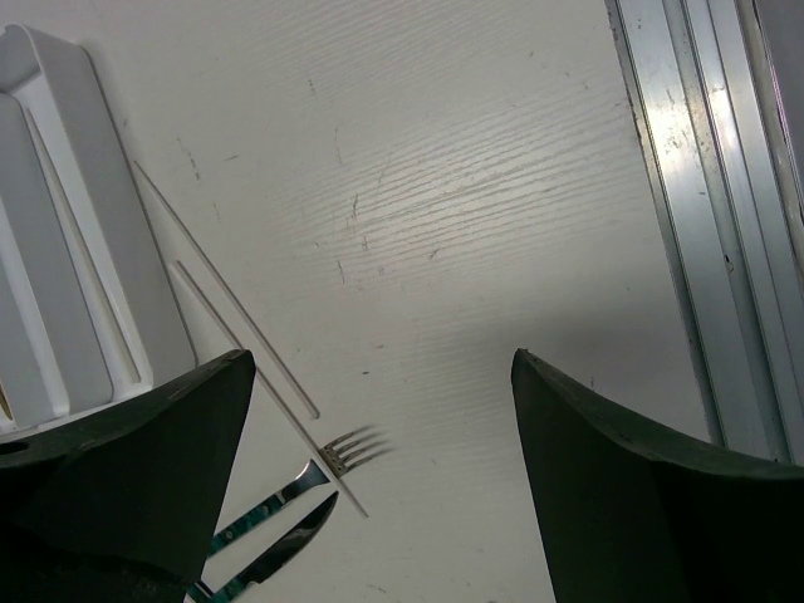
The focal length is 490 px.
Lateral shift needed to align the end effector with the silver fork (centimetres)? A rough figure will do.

Left by 2 centimeters

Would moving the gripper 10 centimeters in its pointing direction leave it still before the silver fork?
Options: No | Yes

No

